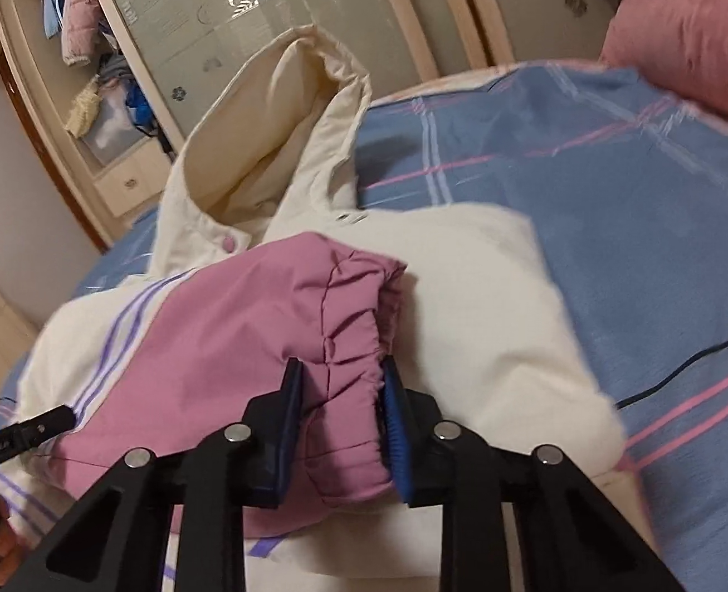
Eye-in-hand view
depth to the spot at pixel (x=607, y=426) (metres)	0.09
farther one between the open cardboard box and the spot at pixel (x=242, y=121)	not in view
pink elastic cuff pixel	(x=349, y=340)
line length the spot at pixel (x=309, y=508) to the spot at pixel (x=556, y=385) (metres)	0.10
